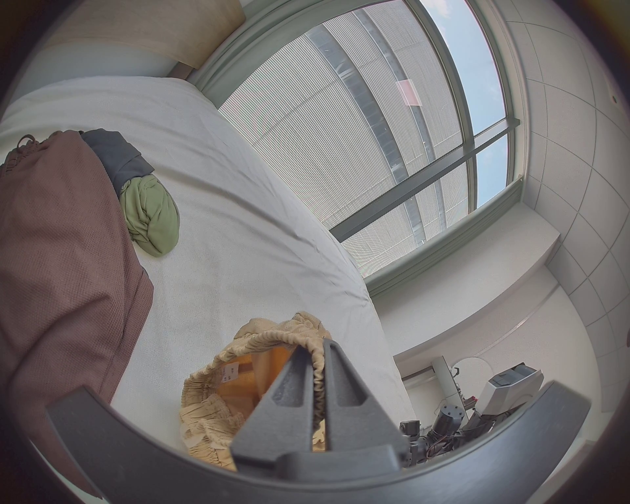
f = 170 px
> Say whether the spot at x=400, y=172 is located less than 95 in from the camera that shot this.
yes
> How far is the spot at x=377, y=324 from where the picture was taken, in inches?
43 in
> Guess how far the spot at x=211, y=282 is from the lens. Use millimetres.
264 mm
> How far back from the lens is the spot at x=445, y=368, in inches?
55 in
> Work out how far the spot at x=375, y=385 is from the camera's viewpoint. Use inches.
21 in
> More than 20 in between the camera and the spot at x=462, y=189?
yes
